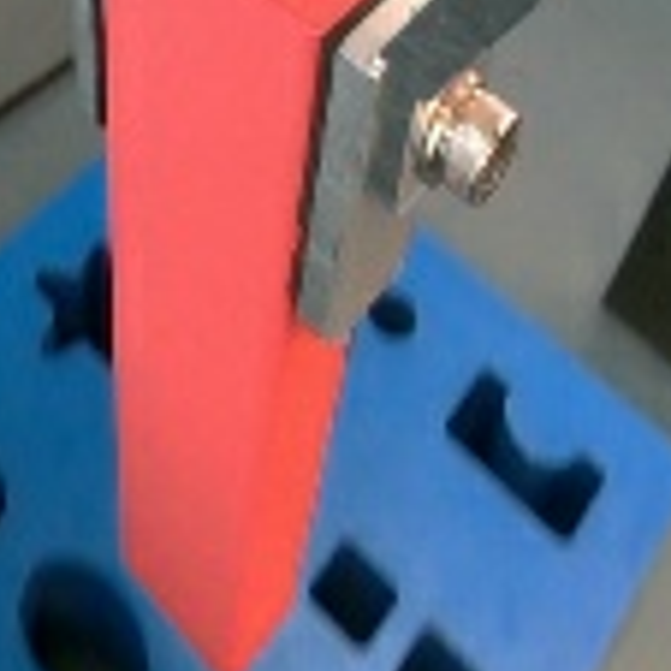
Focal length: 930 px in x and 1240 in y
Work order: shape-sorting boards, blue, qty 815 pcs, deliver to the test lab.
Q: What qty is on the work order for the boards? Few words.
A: 815 pcs
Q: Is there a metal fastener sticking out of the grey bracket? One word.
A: Yes
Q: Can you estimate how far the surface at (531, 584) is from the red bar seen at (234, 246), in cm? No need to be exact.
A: About 20 centimeters
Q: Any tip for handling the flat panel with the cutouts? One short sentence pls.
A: Hold it by its outer edges so nothing snags in the cutouts.
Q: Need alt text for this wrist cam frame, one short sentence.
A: A long reddish piece with a metal bracket beside it, above a blue board with shaped cutouts.
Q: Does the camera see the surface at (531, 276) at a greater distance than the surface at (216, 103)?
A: Yes
